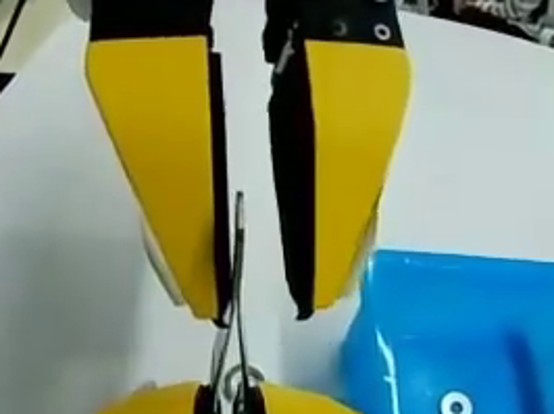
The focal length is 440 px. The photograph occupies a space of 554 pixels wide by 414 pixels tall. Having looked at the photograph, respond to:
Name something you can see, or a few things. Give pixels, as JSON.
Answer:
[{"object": "tweezers", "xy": [238, 286]}]

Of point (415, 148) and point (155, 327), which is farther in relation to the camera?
point (415, 148)

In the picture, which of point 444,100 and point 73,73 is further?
point 444,100

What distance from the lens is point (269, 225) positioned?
0.252 metres

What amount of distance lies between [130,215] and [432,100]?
0.309 meters

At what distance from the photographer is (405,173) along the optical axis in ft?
1.012

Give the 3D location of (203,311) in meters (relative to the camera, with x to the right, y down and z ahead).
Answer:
(-0.013, 0.018, 0.075)

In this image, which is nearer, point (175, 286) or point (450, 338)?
point (175, 286)

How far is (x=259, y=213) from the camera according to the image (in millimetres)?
259

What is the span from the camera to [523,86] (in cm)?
49.2

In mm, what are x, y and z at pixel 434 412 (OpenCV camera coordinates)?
(72, 93, 175)

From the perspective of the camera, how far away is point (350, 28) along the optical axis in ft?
0.251

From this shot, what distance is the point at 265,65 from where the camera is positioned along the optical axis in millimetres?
412

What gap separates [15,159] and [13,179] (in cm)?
2.3

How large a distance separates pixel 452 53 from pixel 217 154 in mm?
554

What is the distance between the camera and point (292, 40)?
78mm

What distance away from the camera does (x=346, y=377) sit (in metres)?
0.184

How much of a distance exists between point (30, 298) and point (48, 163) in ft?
0.362
